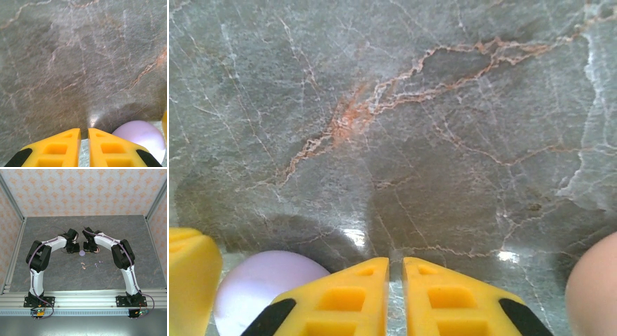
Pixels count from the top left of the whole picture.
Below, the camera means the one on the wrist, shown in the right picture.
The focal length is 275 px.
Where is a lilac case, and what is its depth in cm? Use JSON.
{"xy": [263, 285], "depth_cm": 8.6}
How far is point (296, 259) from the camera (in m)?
0.09
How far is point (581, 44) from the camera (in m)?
0.06
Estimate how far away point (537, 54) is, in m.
0.06
